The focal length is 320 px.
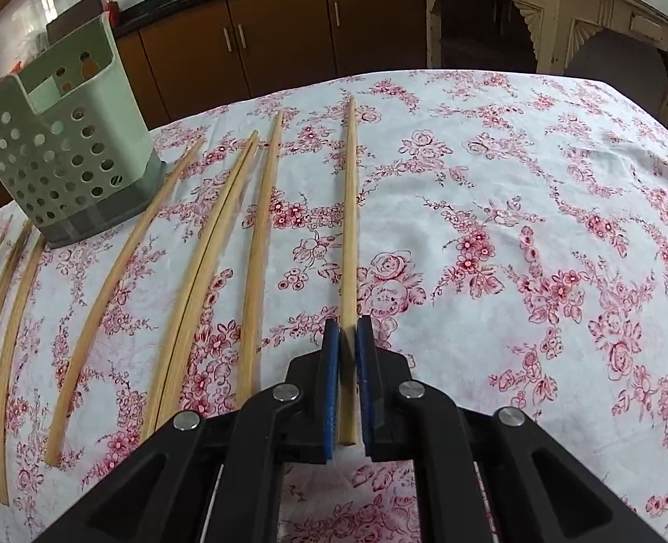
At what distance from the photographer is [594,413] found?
92 millimetres

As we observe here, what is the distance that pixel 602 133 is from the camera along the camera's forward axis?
21.1 cm

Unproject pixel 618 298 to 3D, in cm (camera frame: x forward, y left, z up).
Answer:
(11.8, -14.7, -1.8)

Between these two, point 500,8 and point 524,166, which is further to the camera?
point 500,8

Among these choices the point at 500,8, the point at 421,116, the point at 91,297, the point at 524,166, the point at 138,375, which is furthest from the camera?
the point at 500,8

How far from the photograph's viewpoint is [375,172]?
19.5cm

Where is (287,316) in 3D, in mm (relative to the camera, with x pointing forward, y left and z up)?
(141, 20, -20)

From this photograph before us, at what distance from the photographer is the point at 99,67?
149 millimetres

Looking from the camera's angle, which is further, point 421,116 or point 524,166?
point 421,116

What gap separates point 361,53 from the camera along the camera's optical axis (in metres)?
1.12

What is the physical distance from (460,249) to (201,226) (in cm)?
14.8

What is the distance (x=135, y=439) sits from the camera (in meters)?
0.11

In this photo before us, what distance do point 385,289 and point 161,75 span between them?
1390 mm

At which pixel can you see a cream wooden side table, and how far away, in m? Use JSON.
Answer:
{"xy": [558, 13], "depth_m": 0.375}

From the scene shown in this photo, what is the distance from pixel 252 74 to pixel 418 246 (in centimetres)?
130.2

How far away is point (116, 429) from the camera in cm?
11.3

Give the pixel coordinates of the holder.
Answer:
(61, 149)

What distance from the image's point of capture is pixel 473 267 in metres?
0.14

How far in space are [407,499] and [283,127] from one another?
261 millimetres
